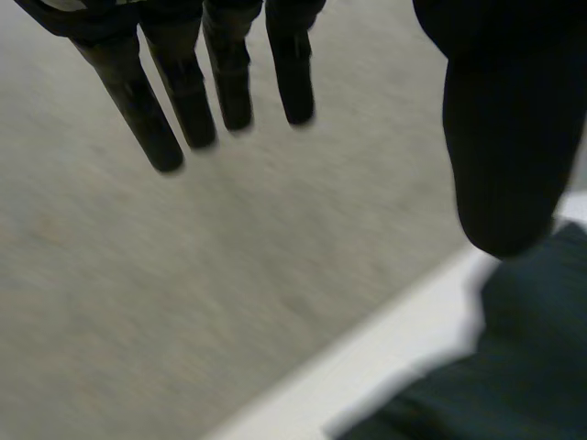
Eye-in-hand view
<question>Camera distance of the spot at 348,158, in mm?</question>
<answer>about 717 millimetres</answer>
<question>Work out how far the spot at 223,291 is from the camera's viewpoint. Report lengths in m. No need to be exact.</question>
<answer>about 0.60 metres</answer>
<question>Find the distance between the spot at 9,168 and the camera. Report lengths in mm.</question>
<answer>about 524 millimetres</answer>
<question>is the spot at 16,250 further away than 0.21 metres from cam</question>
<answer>yes</answer>
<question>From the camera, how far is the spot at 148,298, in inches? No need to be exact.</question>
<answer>about 22 inches</answer>
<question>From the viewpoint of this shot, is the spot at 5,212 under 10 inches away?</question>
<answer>no</answer>
